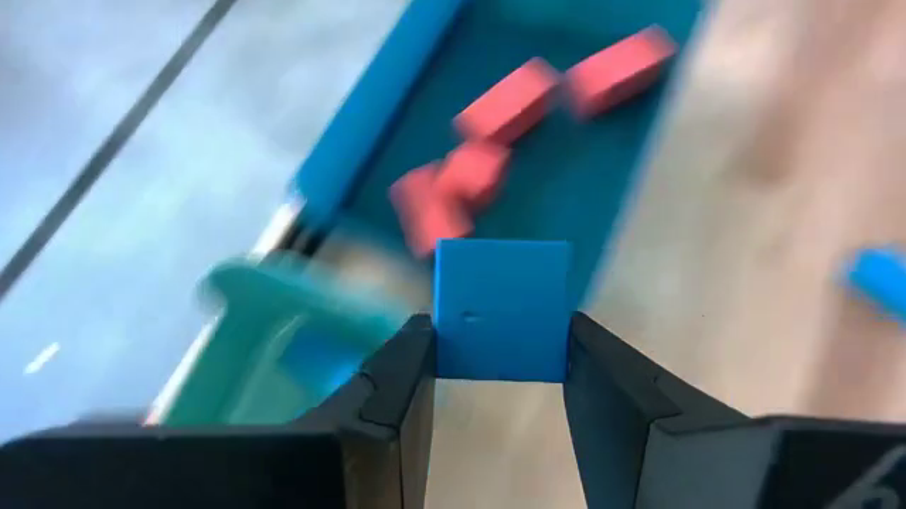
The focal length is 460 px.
what length is the red cube at (620, 69)
Measure in centimeters. Roughly is fine.
approximately 8 centimeters
Which of the red cube at (620, 69) and the blue block at (501, 310) is the camera farther from?
the red cube
Estimate the blue block at (501, 310)'s real width, not how big it looks in the image. Measure in centimeters. Roughly is fine.
approximately 3 centimeters
